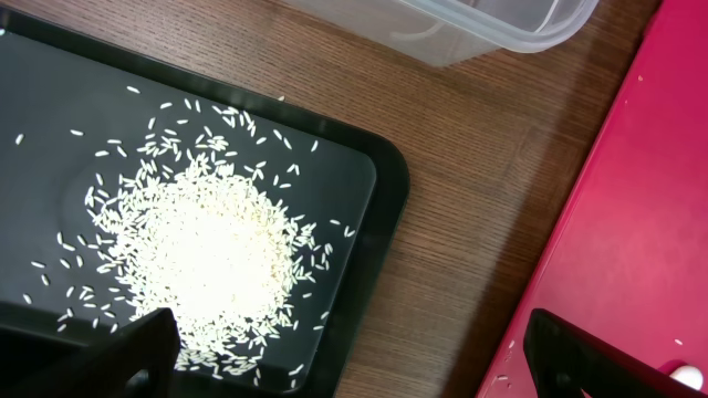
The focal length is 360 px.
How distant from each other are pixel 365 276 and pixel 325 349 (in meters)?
0.056

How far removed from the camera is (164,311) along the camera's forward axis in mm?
90

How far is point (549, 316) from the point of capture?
8.6 cm

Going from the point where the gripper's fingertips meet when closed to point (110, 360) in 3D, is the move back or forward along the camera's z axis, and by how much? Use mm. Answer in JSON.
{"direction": "back", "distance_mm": 26}

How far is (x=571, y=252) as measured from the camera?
0.236m

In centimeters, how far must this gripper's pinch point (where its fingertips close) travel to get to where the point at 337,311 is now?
13.5

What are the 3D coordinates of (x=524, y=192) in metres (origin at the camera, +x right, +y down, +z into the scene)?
(0.108, -0.005, 0.228)

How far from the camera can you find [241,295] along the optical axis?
0.718 ft

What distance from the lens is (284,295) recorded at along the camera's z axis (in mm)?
222

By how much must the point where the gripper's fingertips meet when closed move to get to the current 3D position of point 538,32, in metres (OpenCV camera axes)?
(0.059, -0.087, 0.018)

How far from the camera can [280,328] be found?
0.226 metres

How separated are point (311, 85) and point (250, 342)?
0.162 metres

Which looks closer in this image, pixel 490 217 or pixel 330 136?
pixel 330 136

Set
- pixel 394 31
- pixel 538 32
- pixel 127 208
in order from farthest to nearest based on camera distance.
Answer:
pixel 127 208, pixel 394 31, pixel 538 32

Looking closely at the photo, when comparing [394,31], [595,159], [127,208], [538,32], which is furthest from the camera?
[595,159]

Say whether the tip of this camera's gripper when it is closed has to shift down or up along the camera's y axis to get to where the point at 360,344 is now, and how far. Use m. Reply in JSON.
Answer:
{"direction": "down", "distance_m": 0.061}

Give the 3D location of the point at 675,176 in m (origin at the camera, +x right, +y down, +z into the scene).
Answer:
(0.211, -0.016, 0.233)

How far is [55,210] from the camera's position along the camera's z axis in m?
0.200

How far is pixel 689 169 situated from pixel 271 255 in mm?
275

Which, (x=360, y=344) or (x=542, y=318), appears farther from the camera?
(x=360, y=344)

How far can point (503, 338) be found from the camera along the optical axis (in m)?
0.243

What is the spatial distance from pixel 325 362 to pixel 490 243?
131 millimetres

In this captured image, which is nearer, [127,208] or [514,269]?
[127,208]

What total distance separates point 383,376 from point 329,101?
0.599 ft

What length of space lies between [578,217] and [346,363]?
0.179 metres

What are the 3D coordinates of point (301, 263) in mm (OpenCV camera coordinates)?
(-32, 38, 219)

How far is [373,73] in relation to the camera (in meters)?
0.206
